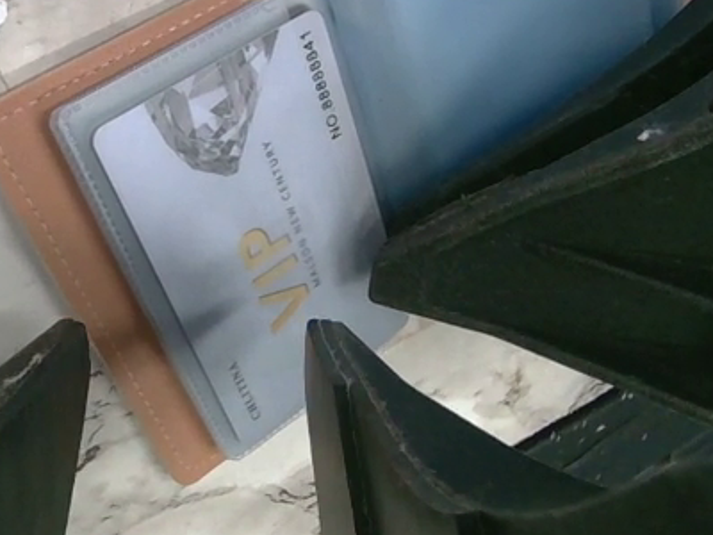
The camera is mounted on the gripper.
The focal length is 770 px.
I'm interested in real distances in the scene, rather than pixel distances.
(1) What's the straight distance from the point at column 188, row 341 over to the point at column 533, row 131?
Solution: 8.7cm
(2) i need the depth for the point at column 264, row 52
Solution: 15.3cm
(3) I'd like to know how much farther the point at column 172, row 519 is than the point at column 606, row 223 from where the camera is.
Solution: 4.5cm
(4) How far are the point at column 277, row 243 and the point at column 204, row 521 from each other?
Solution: 8.2cm
